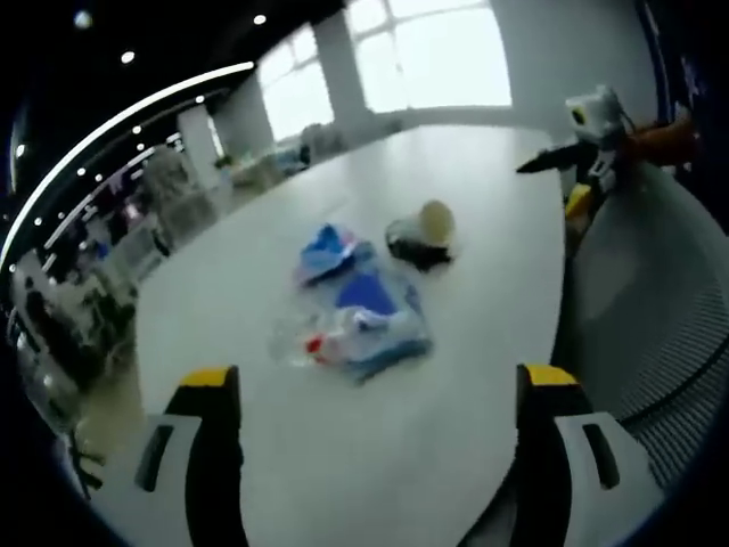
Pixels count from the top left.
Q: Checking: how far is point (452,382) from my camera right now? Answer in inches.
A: 8.7in.
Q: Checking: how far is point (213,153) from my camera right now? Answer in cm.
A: 407.3cm.
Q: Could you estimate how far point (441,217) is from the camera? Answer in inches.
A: 14.1in.
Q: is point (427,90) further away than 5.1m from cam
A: No.
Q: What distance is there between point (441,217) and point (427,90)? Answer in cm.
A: 258.5cm.
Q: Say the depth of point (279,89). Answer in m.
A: 3.159m.
